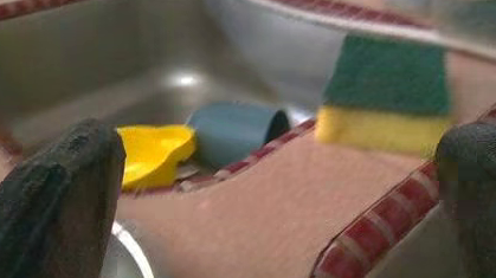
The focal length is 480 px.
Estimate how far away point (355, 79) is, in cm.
26.5
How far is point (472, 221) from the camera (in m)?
0.085
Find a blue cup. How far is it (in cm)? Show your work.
Pixel: (230, 129)
Opposite edges: (198, 142), (281, 110)
Span in the image = √((281 − 198)² + (142 − 110)²) = 89 px
Physical span ≈ 8.5 cm
Depth = focal length × physical span ÷ span in the image = 480 × 8.5 ÷ 89 = 45.8 cm
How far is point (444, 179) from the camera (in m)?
0.096
